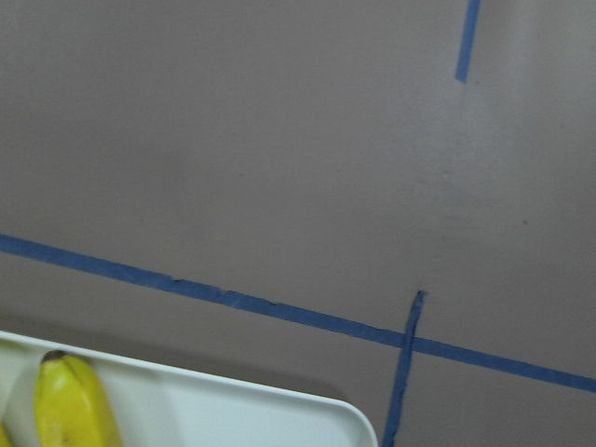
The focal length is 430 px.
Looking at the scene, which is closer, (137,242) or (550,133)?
(137,242)

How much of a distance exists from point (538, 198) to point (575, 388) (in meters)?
0.148

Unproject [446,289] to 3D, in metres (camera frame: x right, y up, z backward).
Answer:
(0.107, -0.046, -0.314)

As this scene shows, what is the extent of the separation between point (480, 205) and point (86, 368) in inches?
11.26

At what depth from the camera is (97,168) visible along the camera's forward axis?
0.270 metres

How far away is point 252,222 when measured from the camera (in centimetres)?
28.8

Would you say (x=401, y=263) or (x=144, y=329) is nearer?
(x=144, y=329)

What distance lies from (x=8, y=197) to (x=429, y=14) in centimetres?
32.6

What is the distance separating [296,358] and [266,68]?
19.9 cm

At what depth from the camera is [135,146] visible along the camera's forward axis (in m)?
0.277

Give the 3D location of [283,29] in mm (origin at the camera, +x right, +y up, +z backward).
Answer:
(-11, 142, -312)

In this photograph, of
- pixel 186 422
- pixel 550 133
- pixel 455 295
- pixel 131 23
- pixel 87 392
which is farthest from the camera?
pixel 550 133

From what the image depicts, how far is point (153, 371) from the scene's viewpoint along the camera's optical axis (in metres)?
0.257

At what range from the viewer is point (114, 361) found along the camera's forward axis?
0.253m

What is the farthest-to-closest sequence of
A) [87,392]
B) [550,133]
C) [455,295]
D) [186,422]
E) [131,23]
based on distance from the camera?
1. [550,133]
2. [455,295]
3. [131,23]
4. [186,422]
5. [87,392]

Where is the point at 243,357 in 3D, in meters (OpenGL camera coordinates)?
(-0.035, -0.083, -0.275)

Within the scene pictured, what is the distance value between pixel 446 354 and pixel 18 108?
324 mm

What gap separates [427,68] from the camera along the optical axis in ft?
1.099

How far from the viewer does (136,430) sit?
0.829 feet

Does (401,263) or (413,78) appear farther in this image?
(413,78)

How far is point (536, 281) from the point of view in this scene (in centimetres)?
33.2

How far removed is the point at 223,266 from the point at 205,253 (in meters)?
0.014

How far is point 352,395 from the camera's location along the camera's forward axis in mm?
288
